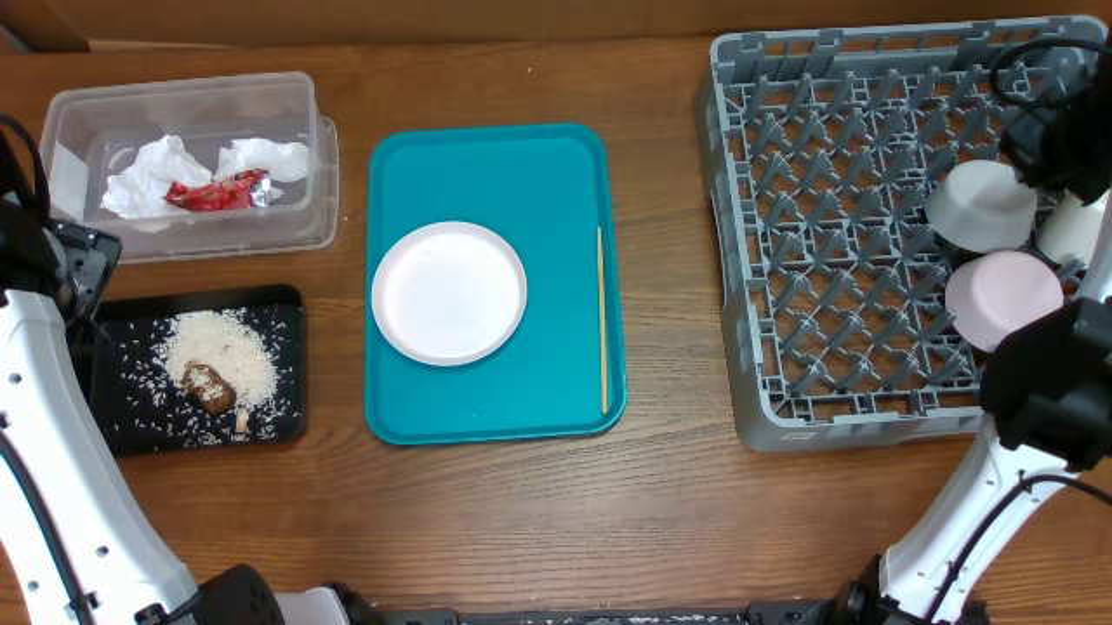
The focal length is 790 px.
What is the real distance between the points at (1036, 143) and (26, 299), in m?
0.786
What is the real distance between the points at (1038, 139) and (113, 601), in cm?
79.1
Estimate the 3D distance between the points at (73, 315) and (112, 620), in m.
0.268
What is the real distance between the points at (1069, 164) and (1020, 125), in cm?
5.5
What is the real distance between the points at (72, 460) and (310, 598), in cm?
30.6
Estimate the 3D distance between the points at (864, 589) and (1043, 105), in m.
0.469
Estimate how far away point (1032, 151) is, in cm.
72.0
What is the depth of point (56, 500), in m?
0.372
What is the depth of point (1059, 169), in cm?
71.4
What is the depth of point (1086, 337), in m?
0.491
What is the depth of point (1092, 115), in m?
0.638
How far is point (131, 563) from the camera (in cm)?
37.7
